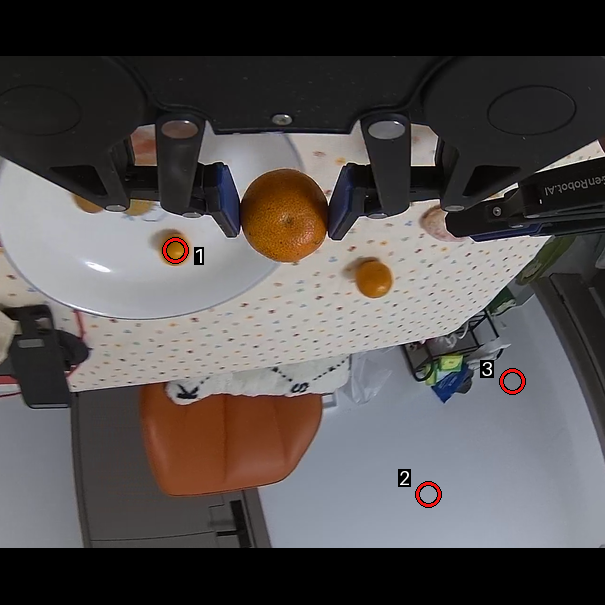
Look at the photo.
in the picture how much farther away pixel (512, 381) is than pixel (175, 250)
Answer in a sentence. The extra depth of pixel (512, 381) over pixel (175, 250) is 1.87 metres.
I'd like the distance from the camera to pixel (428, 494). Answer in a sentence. As far as I can tell, pixel (428, 494) is 1.61 metres from the camera.
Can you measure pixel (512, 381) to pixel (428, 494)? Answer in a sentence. From pixel (512, 381) to pixel (428, 494) it is 1.05 metres.
